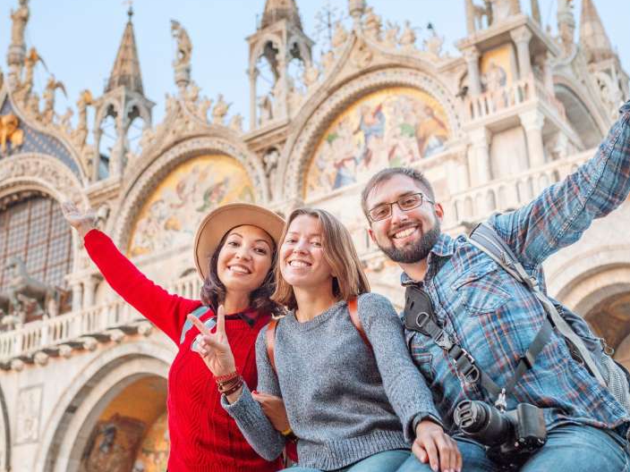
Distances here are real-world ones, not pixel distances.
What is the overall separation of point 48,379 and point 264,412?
43.9 feet

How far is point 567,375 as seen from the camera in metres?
2.38

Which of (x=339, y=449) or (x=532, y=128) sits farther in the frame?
(x=532, y=128)

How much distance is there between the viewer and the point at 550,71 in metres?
15.3

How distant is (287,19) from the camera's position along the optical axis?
18057 millimetres

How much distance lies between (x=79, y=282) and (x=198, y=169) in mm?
3483

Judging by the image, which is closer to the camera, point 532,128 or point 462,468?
point 462,468

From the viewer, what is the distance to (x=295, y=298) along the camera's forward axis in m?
3.02

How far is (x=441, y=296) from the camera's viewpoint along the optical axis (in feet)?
8.58

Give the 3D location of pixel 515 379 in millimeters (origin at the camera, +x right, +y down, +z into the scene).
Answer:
(521, 375, 2357)

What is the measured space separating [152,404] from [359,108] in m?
6.38

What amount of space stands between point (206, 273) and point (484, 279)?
1.37 metres

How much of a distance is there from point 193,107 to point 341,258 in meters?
15.7

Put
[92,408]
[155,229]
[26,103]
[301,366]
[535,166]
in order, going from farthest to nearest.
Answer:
[26,103] > [155,229] > [92,408] > [535,166] > [301,366]

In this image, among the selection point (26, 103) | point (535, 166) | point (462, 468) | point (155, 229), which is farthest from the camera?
point (26, 103)

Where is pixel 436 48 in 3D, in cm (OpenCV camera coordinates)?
(205, -318, 1526)

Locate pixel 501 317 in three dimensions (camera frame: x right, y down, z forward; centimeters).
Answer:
(51, 22, 245)

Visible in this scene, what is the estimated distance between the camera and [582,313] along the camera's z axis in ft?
37.5

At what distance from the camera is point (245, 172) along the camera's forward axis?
1726 cm

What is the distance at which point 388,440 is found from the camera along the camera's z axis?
2.56 meters

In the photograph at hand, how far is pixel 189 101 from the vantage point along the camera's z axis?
18.2 meters

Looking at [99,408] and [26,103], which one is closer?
[99,408]

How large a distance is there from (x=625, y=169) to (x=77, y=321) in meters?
13.9
